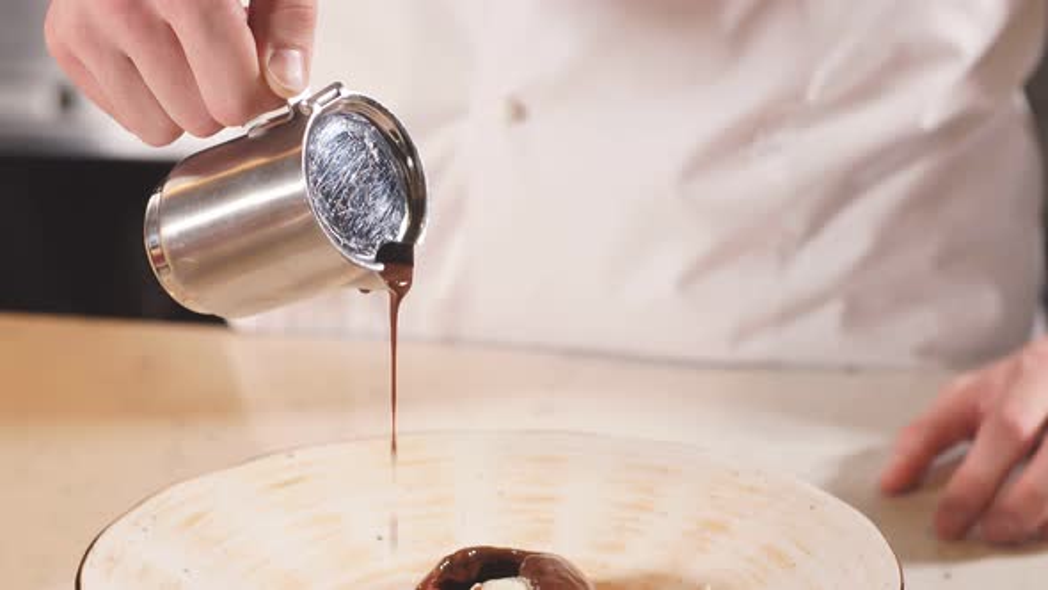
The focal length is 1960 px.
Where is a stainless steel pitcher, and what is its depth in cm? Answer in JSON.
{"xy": [288, 208], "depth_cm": 63.8}
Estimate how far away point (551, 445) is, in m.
0.704
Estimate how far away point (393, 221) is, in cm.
68.0
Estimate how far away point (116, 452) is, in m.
0.817
